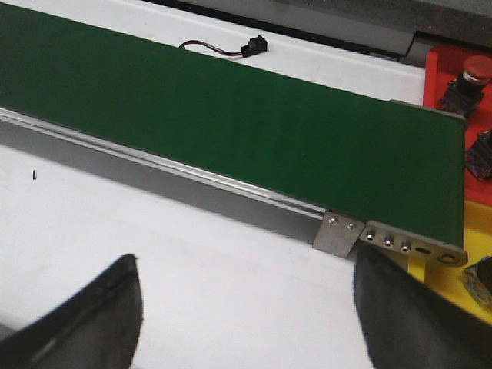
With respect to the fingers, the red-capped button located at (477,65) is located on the right.
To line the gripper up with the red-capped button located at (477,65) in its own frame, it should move 9.9 in to the right and 1.4 in up.
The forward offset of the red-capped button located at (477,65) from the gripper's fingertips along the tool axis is 13.3 in.
